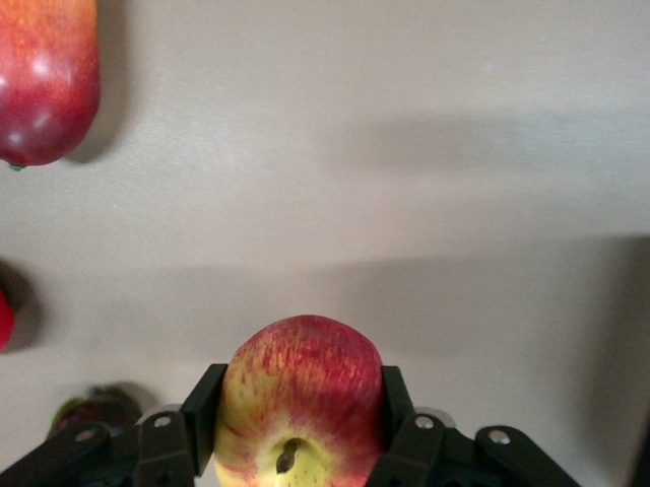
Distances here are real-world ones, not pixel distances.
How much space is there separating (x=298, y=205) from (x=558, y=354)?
21.0cm

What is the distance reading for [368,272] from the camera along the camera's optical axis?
0.263 meters

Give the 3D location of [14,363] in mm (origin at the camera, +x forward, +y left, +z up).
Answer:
(287, 230, -85)

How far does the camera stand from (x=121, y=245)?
262 mm

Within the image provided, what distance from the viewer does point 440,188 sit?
0.817 ft

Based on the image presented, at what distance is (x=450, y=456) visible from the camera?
104mm

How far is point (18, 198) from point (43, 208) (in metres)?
0.017

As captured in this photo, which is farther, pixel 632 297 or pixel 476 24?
pixel 632 297

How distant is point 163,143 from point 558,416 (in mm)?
336

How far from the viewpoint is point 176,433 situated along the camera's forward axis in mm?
108

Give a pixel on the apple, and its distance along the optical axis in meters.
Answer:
(301, 375), 0.123 meters

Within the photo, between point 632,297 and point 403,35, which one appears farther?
point 632,297

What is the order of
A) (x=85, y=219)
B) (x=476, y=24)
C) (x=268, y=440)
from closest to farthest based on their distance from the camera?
(x=268, y=440) → (x=476, y=24) → (x=85, y=219)

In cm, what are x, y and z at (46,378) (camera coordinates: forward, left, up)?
(28.9, 20.9, -9.7)

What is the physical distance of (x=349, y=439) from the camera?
120 millimetres

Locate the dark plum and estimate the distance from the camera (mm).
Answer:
(91, 406), 260 mm

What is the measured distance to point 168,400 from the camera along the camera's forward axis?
29.1cm

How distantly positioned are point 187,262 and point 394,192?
5.69 inches

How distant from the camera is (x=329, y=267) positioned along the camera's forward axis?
263 mm
